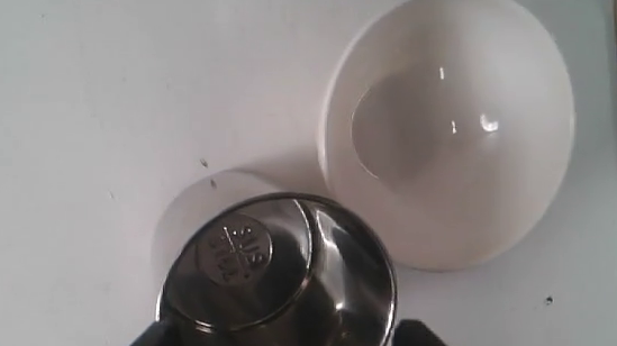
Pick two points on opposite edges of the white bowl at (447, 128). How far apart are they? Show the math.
Physical size ~ 11.3 cm
Opposite edges: (363, 31), (540, 217)
Size in pixels = sqrt((540 - 363)**2 + (217 - 31)**2) = 257 px
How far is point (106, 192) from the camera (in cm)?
23.4
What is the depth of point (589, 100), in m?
0.29
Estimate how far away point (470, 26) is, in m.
0.24
